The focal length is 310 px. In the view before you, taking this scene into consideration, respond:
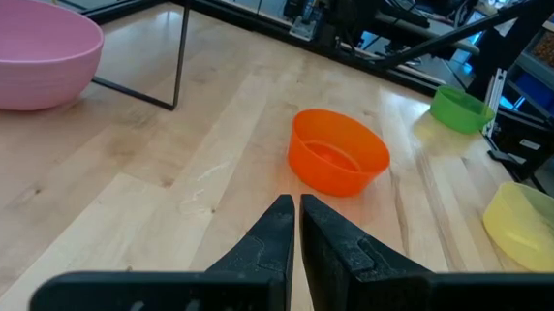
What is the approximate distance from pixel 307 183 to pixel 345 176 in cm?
4.3

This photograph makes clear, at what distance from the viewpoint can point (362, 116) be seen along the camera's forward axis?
1.727 feet

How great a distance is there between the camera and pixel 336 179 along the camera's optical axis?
0.317 meters

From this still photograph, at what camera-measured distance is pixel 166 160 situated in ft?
0.975

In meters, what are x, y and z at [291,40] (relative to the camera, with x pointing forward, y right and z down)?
(0.715, 0.031, -0.262)

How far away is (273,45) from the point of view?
674 millimetres

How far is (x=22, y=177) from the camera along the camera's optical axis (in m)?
0.234

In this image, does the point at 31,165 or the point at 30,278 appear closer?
the point at 30,278

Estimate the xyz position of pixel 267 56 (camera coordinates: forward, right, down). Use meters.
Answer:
(0.607, -0.018, -0.191)

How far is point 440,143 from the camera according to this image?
54.1cm

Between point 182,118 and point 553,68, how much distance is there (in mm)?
3858

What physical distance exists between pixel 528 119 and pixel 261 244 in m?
0.941

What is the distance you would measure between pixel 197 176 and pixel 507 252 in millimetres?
353

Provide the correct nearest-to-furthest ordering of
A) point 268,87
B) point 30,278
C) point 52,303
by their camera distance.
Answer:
point 52,303 → point 30,278 → point 268,87

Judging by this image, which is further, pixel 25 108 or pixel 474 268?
pixel 474 268

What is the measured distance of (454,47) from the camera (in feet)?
2.416

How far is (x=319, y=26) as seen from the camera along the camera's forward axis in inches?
27.91

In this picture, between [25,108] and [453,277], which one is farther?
[25,108]

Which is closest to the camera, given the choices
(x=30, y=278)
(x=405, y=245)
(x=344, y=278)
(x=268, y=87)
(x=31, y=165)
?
(x=344, y=278)

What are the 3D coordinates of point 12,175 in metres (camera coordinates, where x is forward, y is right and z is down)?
(0.232, -0.203, 0.016)

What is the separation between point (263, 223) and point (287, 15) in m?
0.826

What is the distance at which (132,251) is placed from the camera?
0.218 meters

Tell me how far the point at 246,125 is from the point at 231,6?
0.476 meters
